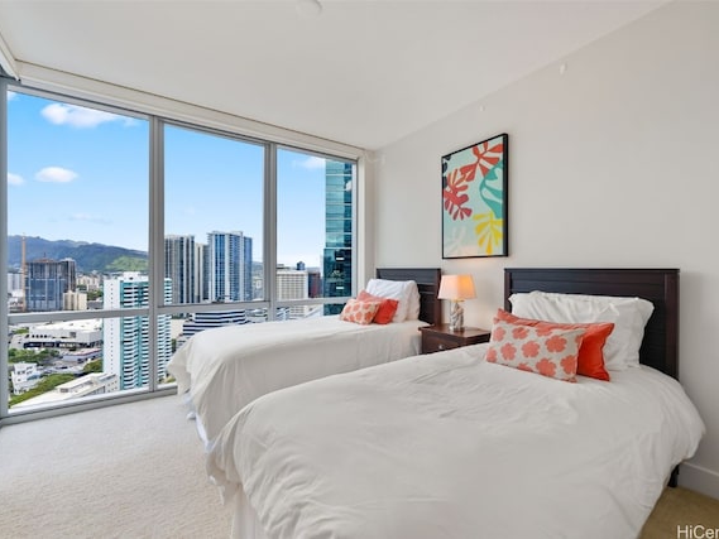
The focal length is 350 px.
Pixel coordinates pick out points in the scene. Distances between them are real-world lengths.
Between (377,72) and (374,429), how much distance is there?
8.72 ft

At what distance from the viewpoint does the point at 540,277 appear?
262 centimetres

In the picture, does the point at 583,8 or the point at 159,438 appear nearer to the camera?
the point at 583,8

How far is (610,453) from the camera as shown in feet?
3.87

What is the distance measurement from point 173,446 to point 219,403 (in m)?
0.62

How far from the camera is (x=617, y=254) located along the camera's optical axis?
2213 mm

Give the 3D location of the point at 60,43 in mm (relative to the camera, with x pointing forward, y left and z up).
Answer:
(2597, 2101, 1593)

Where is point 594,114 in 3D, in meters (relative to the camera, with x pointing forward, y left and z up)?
(2.34, -1.61, 1.06)

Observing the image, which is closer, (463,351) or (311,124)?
(463,351)

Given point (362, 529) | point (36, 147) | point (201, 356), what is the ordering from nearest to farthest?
point (362, 529), point (201, 356), point (36, 147)

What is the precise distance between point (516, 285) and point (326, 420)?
83.4 inches

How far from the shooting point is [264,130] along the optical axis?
3904mm

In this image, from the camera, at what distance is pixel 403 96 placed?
3.19 meters

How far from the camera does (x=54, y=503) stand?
77.0 inches

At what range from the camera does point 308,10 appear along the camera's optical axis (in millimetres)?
2145

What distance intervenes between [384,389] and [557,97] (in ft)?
8.12

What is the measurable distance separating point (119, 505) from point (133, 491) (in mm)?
109

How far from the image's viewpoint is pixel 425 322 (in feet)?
12.0

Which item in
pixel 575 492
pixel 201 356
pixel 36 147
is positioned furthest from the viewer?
pixel 36 147

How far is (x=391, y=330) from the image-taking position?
310 centimetres

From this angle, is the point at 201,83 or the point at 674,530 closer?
the point at 674,530

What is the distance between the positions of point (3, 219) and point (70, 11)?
172 centimetres

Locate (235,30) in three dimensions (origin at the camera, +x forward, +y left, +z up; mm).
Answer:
(2384, 814, 1582)
